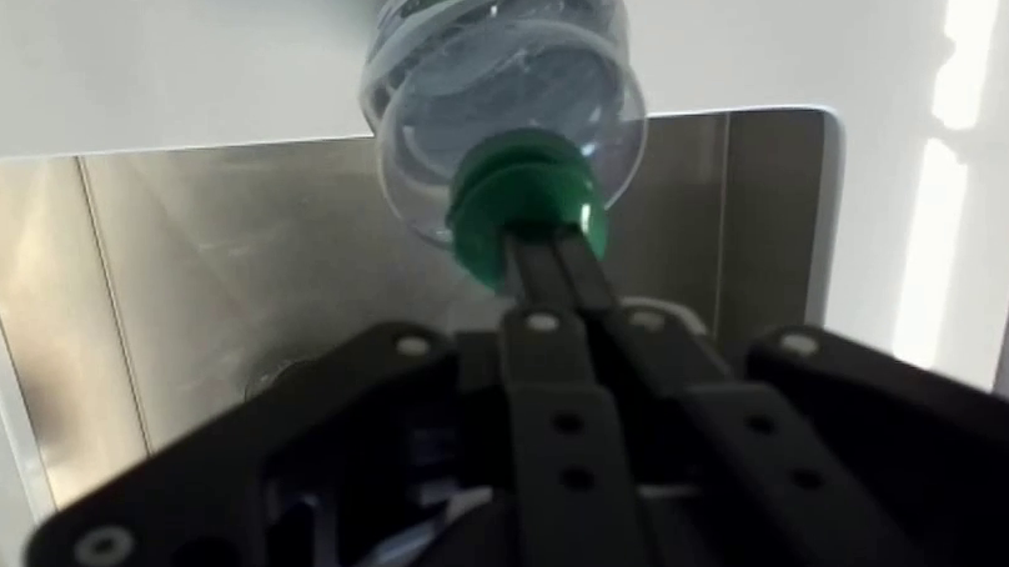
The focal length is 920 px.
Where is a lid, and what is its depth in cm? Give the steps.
Pixel: (522, 180)
Opposite edges: (448, 228), (593, 180)
Span in the image = √((593 - 448)² + (228 - 180)²) = 153 px
Physical span ≈ 2.9 cm
Depth = focal length × physical span / span in the image = 920 × 2.9 / 153 = 17.4 cm
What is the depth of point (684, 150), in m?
0.580
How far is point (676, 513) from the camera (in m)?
0.093
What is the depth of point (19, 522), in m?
0.514
